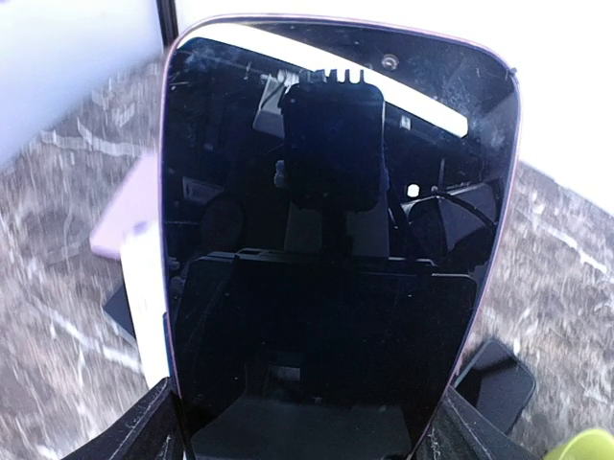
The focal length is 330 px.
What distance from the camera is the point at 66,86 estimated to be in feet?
1.470

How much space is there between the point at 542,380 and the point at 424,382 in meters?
0.295

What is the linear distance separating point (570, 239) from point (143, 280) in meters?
0.521

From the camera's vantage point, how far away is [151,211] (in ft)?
1.054

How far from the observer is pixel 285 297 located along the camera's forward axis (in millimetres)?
66

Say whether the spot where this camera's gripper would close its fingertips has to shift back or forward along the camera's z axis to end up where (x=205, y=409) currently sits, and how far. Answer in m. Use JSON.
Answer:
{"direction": "back", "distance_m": 0.018}

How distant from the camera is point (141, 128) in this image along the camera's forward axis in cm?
41.2

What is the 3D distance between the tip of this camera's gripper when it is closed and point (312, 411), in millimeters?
21

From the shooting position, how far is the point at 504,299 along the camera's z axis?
295mm

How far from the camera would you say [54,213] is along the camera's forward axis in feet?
1.046

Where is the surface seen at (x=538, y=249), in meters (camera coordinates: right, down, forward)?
(0.301, 0.023, 0.336)

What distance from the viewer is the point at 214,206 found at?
0.203 ft

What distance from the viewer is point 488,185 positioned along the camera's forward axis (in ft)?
0.187

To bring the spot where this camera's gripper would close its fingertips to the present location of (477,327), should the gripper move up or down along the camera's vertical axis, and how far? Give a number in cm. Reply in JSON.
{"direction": "down", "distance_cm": 4.1}

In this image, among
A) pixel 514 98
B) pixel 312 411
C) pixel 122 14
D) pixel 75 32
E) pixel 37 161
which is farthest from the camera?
pixel 122 14

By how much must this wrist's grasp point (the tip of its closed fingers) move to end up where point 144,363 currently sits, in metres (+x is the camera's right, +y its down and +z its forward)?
(-0.116, 0.048, 0.122)

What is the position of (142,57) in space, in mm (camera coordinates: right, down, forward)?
(-330, -369, 578)

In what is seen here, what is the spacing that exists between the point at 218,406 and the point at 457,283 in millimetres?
65

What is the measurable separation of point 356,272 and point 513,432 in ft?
0.962

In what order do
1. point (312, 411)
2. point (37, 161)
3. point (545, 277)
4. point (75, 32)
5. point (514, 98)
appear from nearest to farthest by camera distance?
point (514, 98), point (312, 411), point (545, 277), point (37, 161), point (75, 32)

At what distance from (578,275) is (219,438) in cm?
45.4

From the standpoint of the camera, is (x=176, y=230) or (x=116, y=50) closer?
(x=176, y=230)

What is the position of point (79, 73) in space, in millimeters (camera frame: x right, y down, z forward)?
(-399, -287, 460)

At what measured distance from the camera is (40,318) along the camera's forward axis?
24.6 cm

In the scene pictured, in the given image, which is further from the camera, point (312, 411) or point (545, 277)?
point (545, 277)

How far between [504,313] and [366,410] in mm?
288

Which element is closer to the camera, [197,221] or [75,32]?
[197,221]
